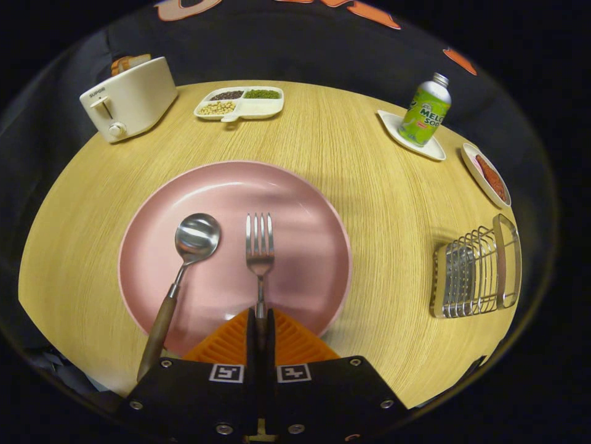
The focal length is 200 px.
Find the depth of pixel <180, 234>. (Unit: cm) Leave out the unit.
Answer:
16.5
Which has more distance from the camera: pixel <399, 207> or pixel <340, 323>?
Answer:
pixel <399, 207>
Determine whether pixel <373, 288> or pixel <233, 307> is closer to the camera.
Answer:
pixel <233, 307>
Estimate the distance that separates pixel <233, 307> and pixel <182, 101>. (Unit: cm) Leave out the unit.
Answer:
49.7
Depth to pixel <182, 101>, please. (Unit: cm) Leave out the unit.
Answer:
33.7
How much distance separates the camera from pixel <274, 139> in cm? Leave out the unit.
Answer:
27.4
Kindly provide the distance between pixel <373, 288> and pixel <274, 139>. (Unit: cm) Leave out the unit.
Answer:
25.7
